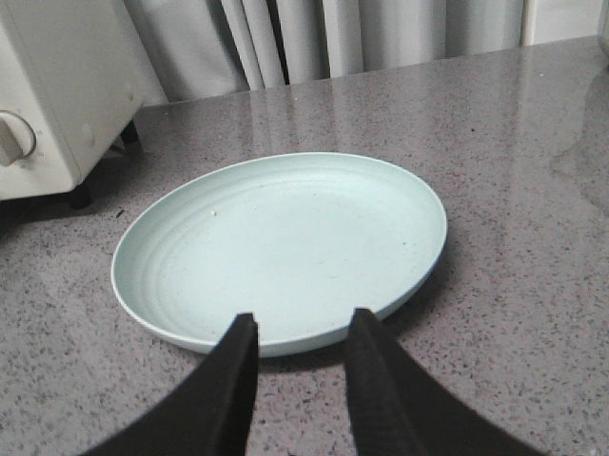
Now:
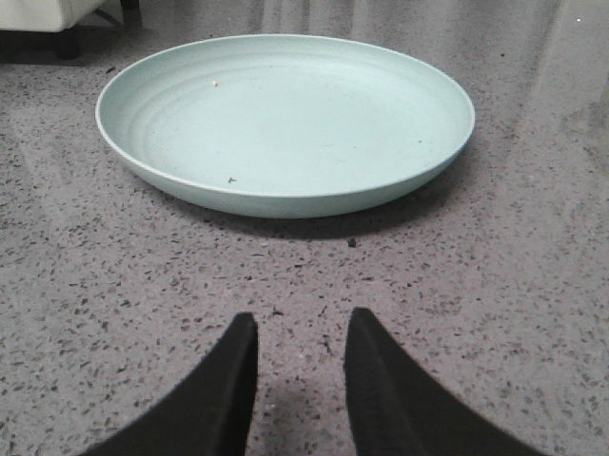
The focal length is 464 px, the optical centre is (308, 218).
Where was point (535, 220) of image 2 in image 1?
[519, 313]
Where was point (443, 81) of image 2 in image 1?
[416, 182]
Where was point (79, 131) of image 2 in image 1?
[99, 286]
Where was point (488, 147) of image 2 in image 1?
[468, 237]
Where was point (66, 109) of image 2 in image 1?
[85, 263]
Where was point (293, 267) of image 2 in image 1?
[302, 403]
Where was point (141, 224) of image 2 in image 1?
[161, 378]
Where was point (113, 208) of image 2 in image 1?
[136, 364]
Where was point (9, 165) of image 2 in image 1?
[41, 334]
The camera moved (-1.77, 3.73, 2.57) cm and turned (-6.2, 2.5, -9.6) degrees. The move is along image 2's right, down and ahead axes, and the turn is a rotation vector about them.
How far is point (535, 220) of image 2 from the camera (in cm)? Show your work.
Same point in image 1: (519, 313)
Lens distortion: small
Without the rotation = (519, 313) rotated by (6.2, -2.5, 9.6) degrees = (477, 291)
Disparity in y = 291 − 220 = 71 px
Pixels from centre = 291 − 218 = 73 px
Depth = (focal length × move down − pixels from centre × move ahead) ÷ disparity = (464 × 3.73 − 73 × 2.57) ÷ 71 = (1730.72 − 187.61) ÷ 71 = 1543.11 ÷ 71 = 21.7 cm
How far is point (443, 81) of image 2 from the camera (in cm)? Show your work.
Same point in image 1: (416, 182)
Lens distortion: small
Without the rotation = (416, 182) rotated by (6.2, -2.5, 9.6) degrees = (405, 149)
Disparity in y = 149 − 81 = 68 px
Pixels from centre = 149 − 218 = -69 px
Depth = (focal length × move down − pixels from centre × move ahead) ÷ disparity = (464 × 3.73 − (-69) × 2.57) ÷ 68 = (1730.72 − (-177.33)) ÷ 68 = 1908.05 ÷ 68 = 28.1 cm
